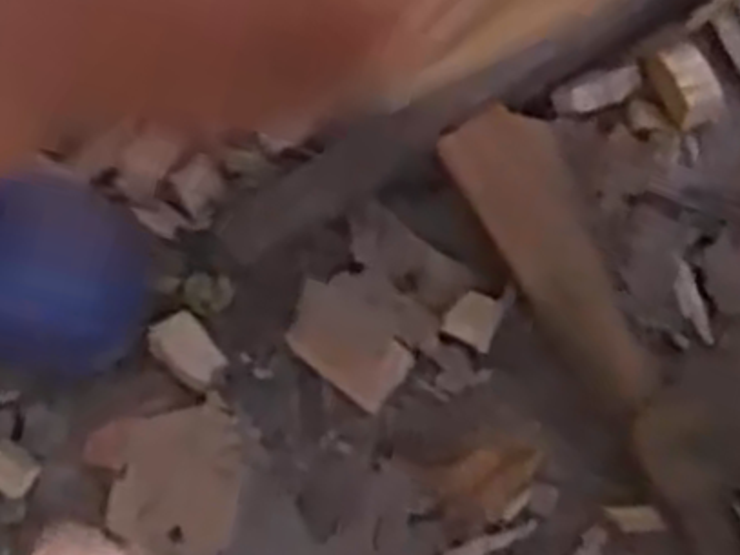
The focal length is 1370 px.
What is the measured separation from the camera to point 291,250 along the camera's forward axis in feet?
2.570

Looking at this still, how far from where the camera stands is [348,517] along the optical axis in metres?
0.718

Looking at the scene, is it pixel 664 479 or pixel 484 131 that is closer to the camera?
pixel 664 479

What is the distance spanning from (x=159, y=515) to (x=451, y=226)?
9.09 inches

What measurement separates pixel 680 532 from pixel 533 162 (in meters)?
0.223

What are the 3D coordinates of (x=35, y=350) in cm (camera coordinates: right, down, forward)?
(-18.0, 3.9, 75.2)

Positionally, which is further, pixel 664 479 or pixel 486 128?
pixel 486 128

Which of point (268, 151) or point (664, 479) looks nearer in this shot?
point (664, 479)

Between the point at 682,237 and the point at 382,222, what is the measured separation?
0.571 ft

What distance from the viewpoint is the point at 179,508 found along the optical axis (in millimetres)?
732

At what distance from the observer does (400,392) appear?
0.755m

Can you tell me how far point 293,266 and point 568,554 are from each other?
0.222 metres

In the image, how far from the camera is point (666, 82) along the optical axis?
0.788 meters

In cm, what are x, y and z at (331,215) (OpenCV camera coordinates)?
(-2.2, -3.6, 79.8)

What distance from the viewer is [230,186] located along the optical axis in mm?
806

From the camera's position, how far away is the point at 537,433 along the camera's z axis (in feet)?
2.409

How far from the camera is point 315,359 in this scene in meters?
0.753

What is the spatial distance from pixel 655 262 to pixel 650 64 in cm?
12.0

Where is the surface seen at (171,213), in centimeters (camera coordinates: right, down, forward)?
(-11.6, -3.7, 81.6)

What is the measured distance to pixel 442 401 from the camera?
2.462ft

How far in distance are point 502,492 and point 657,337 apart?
0.405ft
